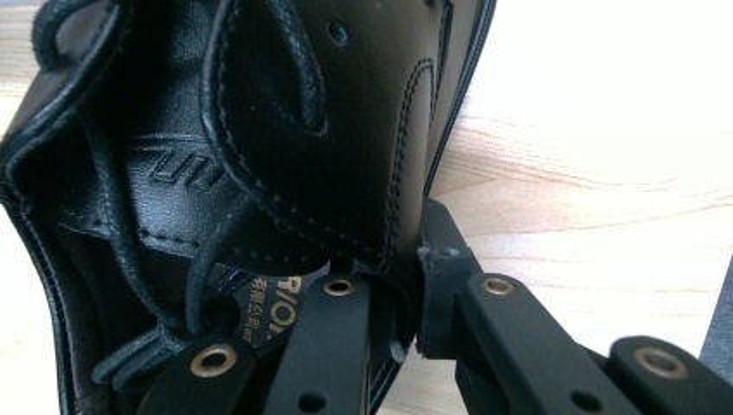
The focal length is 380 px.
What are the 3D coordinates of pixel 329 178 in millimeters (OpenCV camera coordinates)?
(-7, -5, 71)

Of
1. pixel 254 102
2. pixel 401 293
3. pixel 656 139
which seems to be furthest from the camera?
pixel 656 139

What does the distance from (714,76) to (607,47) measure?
1.29 inches

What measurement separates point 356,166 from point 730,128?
13.0 cm

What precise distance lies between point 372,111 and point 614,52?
9.9 centimetres

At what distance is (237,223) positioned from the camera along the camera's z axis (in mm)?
67

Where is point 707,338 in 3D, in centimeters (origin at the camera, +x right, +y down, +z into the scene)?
(12.6, 4.8, 13.7)

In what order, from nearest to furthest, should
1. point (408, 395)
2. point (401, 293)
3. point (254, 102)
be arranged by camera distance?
point (254, 102) < point (401, 293) < point (408, 395)

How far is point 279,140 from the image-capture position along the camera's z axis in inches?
2.55

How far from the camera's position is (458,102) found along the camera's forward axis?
0.459 feet

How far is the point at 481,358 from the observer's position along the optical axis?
68mm

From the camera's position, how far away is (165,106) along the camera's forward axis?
0.065 meters

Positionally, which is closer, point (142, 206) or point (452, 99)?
point (142, 206)

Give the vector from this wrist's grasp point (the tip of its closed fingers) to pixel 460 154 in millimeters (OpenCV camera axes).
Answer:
(28, -27, 34)

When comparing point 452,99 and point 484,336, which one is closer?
point 484,336

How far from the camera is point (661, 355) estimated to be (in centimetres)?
5.9

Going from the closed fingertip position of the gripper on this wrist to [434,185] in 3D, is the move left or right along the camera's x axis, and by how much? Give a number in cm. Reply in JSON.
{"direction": "right", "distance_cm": 1.9}

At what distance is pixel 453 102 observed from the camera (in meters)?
0.140

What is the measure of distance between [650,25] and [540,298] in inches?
4.00

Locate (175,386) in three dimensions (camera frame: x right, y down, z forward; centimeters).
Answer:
(-2.7, 2.6, 5.3)

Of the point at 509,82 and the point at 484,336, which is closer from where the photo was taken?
the point at 484,336

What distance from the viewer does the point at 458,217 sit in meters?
0.152

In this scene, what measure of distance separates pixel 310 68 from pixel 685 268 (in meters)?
0.150

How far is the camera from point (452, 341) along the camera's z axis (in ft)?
0.270

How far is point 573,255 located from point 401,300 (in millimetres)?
93

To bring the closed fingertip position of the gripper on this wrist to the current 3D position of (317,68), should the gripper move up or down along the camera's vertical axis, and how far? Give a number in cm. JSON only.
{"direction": "up", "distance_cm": 3.1}

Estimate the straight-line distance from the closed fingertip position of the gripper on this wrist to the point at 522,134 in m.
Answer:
0.065
